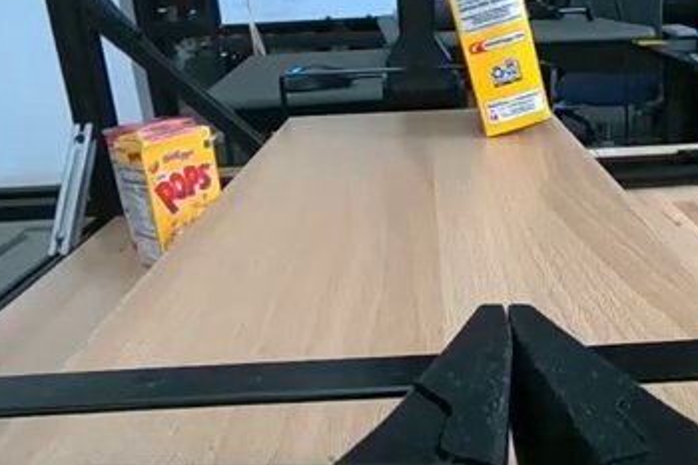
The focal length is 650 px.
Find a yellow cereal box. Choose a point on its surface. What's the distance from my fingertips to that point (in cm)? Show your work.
Where the fingertips would meet: at (506, 330), depth: about 10.9 cm
Yellow cereal box: at (162, 152), depth: about 58.2 cm
Ahead = object depth - fingertip depth = 58.2 - 10.9 = 47.3 cm
Right of the fingertips: about -26.6 cm
Down from the fingertips: about -8.0 cm
Straight-line distance = sqrt(ahead^2 + right^2 + down^2) = sqrt(47.3^2 + (-26.6)^2 + (-8.0)^2) = 54.9 cm
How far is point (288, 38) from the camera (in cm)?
336.7
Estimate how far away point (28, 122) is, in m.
3.275
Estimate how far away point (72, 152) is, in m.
0.696
